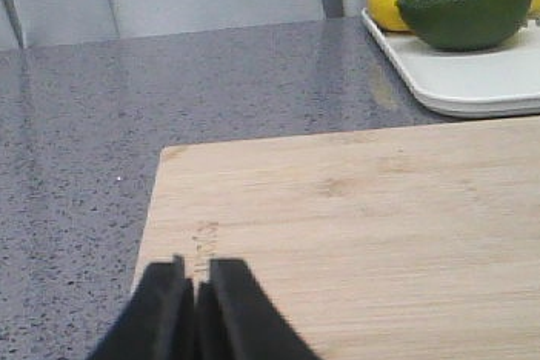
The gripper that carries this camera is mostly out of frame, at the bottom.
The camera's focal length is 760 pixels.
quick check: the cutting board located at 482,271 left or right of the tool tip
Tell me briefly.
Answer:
Hmm, right.
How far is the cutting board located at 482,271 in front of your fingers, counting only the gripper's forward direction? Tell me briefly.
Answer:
120 mm in the pointing direction.
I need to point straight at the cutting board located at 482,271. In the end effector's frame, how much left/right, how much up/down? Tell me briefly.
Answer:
Shift 96 mm right and 57 mm down.
